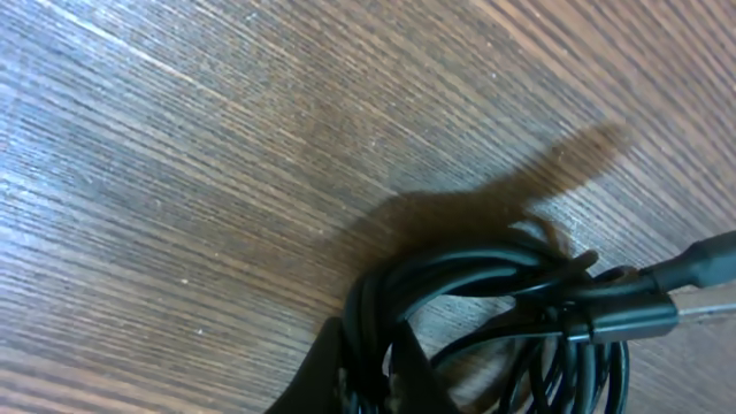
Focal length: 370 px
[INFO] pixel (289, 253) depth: 94 millimetres
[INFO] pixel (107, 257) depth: 85 millimetres
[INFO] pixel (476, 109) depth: 94 millimetres
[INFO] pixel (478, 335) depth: 111 millimetres
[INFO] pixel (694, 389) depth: 152 millimetres
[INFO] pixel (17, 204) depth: 78 millimetres
